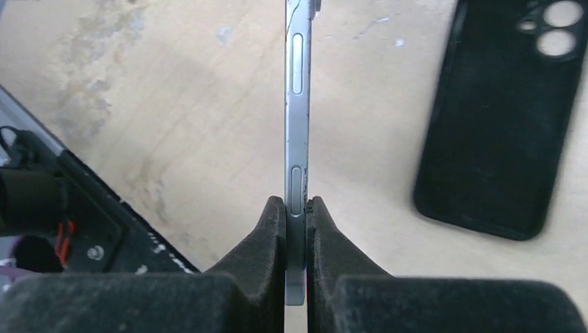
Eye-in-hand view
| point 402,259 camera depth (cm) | 26 |
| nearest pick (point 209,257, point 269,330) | point 269,330 |
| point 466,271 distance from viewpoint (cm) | 24 |
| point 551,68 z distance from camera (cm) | 22 |
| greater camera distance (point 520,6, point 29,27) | point 29,27 |
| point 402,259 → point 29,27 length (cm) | 49 |
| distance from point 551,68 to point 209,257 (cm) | 27 |
